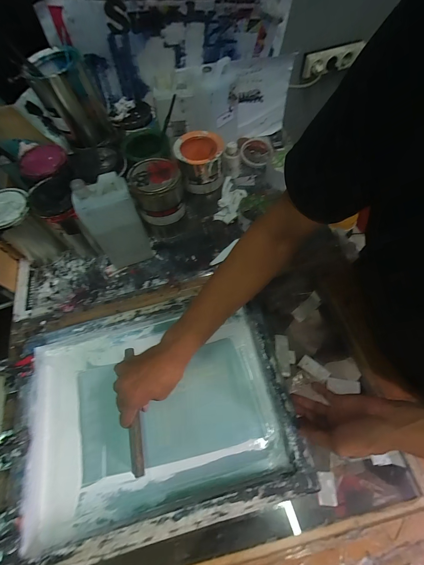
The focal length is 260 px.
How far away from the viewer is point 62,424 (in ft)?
1.470

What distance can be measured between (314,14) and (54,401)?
3.545 feet

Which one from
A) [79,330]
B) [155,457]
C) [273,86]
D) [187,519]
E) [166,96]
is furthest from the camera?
[273,86]

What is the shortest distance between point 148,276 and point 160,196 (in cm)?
18.1

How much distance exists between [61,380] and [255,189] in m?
0.623

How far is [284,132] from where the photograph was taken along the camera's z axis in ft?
2.727

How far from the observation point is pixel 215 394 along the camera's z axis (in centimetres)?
46.8

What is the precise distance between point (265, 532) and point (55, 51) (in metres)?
0.917

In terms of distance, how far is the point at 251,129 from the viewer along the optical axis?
0.761 meters

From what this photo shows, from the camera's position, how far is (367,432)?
1.028ft

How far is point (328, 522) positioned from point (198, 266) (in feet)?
1.621

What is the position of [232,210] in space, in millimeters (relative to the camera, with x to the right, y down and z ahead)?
(51, -176, 624)

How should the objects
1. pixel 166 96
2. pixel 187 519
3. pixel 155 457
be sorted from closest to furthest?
pixel 187 519
pixel 155 457
pixel 166 96

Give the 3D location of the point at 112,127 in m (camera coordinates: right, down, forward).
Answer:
(-0.228, -0.357, 0.587)

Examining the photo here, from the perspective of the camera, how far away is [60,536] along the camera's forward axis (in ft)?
1.280

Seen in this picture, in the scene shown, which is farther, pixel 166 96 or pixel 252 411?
pixel 166 96

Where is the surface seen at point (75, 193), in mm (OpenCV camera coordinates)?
(-223, -147, 420)

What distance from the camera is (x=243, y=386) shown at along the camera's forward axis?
472 millimetres

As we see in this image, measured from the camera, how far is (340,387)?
465 mm

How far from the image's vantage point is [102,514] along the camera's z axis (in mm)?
397

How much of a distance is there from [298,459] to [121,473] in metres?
0.286

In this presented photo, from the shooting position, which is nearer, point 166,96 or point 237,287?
point 237,287

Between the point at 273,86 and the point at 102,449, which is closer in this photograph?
the point at 102,449
